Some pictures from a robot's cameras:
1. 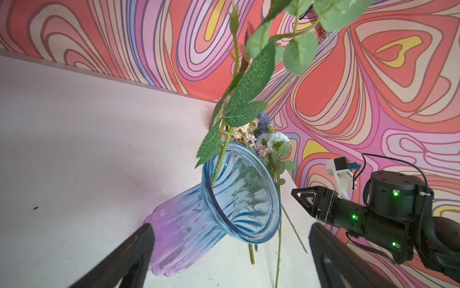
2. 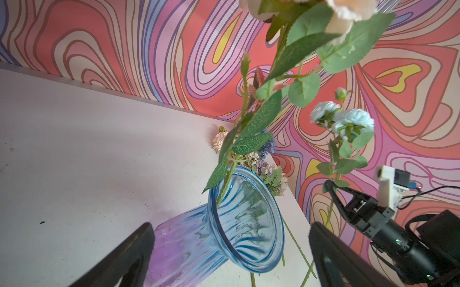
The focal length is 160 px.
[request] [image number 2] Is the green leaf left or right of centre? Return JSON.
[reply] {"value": "right"}
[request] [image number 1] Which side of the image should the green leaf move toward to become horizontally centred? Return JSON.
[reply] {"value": "left"}
